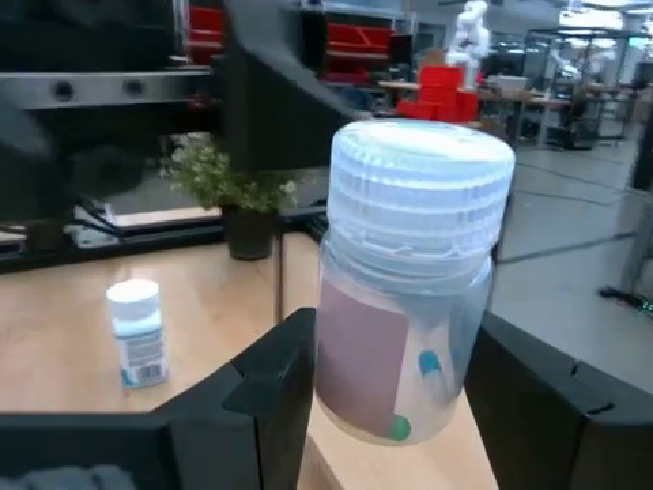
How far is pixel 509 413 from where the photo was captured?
77mm

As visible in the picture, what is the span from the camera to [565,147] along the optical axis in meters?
5.285

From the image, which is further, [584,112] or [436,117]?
[584,112]

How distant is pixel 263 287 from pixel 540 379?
0.507 meters

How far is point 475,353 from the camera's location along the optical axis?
0.090 metres

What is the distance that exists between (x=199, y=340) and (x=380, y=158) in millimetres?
418

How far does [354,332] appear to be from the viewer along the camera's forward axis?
0.271ft

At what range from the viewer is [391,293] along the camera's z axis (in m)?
0.077

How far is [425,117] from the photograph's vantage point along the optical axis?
9.452 feet

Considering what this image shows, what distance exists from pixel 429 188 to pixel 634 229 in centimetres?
411.2

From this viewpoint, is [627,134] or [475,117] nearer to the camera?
[475,117]

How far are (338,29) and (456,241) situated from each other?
5046 millimetres

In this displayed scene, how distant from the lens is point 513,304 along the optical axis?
227.0cm

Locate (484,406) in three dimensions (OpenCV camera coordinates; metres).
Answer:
(0.032, 0.032, 0.087)

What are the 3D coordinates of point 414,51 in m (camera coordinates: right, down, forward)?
(0.882, -1.940, 4.372)

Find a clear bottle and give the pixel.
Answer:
[411,293]

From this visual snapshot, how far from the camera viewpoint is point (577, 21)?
4.671 meters

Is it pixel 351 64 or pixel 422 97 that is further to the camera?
pixel 351 64
